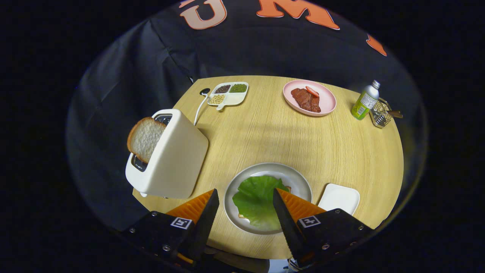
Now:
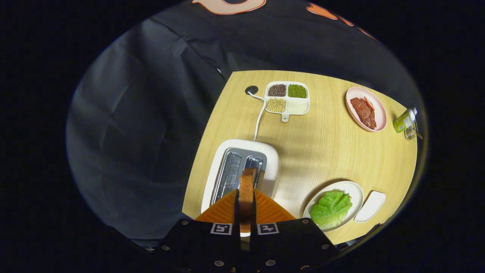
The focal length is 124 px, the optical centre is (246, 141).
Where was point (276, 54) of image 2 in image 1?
[235, 62]
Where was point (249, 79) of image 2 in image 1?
[207, 84]
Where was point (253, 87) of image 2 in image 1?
[207, 89]
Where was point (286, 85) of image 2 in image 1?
[231, 85]
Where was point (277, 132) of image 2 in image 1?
[213, 120]
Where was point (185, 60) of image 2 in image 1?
[164, 67]
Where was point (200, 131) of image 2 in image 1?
hidden
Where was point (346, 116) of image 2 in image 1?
[282, 104]
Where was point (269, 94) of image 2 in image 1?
[215, 92]
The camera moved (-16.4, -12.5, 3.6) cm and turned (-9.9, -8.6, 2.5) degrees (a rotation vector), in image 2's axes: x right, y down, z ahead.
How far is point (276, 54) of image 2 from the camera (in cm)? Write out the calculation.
Same point in image 1: (235, 62)
Lens distortion: too large to triangulate
Depth ≈ 46.8 cm
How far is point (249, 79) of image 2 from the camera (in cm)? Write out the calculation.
Same point in image 1: (207, 84)
Lens distortion: too large to triangulate
Depth ≈ 51.6 cm
